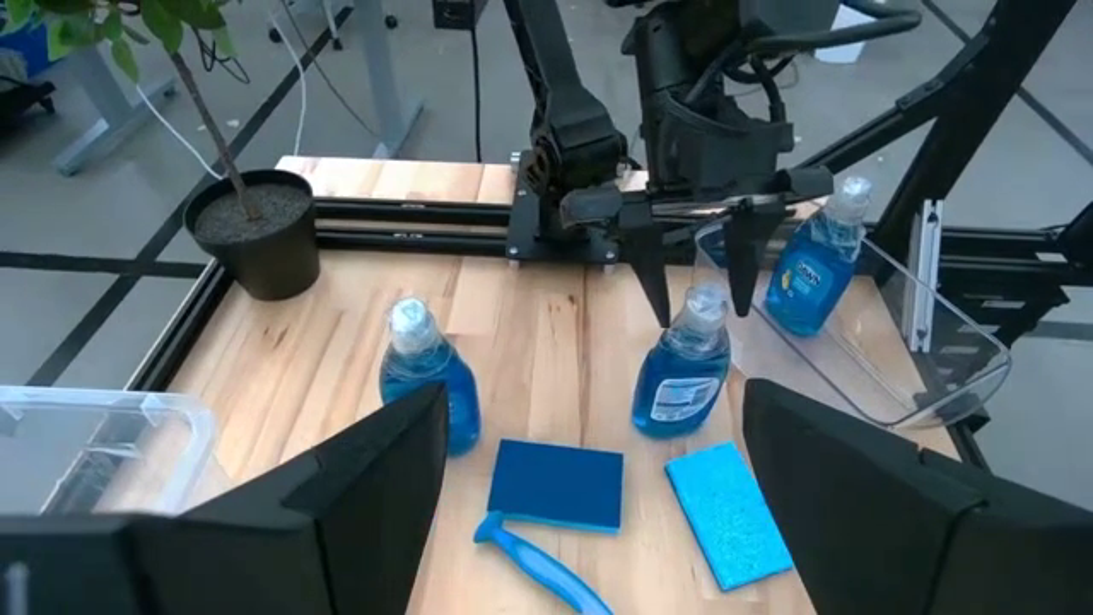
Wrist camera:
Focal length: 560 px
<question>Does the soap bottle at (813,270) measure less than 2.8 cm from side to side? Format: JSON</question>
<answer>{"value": false}</answer>
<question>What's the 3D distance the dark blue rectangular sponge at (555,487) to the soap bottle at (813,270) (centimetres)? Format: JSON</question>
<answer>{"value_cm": 30.9}</answer>
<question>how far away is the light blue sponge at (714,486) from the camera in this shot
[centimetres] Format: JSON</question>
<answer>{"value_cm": 44.3}</answer>
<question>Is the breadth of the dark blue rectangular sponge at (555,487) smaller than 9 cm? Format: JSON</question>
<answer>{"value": true}</answer>
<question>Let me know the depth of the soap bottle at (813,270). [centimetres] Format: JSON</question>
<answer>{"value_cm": 51.5}</answer>
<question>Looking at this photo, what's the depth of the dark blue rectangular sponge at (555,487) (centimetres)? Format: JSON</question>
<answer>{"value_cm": 44.2}</answer>
